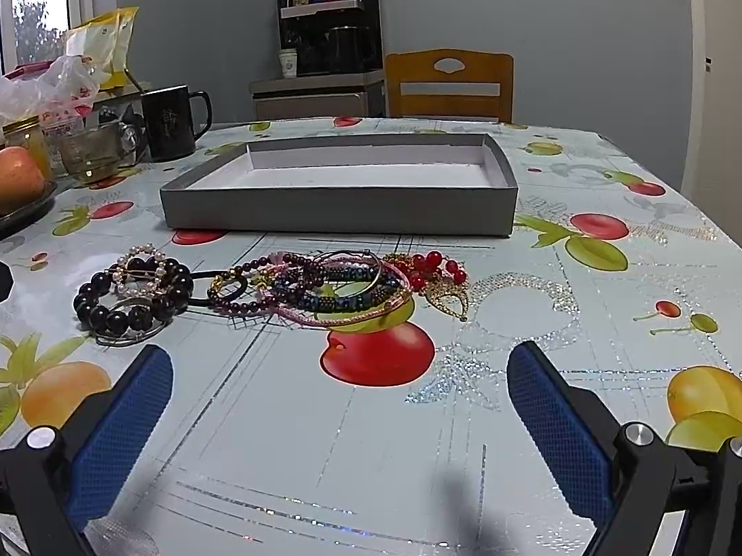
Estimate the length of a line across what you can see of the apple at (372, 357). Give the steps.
Physical size ≈ 5.4 cm
Edge pixels: (320, 364), (433, 349)
Size in pixels = sqrt((433 - 320)^2 + (364 - 349)^2) = 114 px
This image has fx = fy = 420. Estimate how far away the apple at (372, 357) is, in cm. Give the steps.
Distance from the camera = focal length * physical size / size in pixels = 420 * 5.4 / 114 = 19.9 cm
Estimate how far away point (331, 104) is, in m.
1.284
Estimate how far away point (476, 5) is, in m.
1.310
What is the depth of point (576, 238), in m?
0.279
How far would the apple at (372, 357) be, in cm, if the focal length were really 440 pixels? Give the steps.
Distance from the camera = focal length * physical size / size in pixels = 440 * 5.4 / 114 = 20.8 cm
